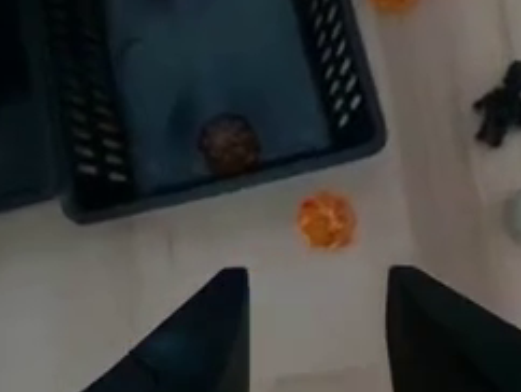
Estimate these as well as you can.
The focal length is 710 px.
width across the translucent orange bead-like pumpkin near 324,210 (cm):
2
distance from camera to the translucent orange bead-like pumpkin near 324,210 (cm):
27
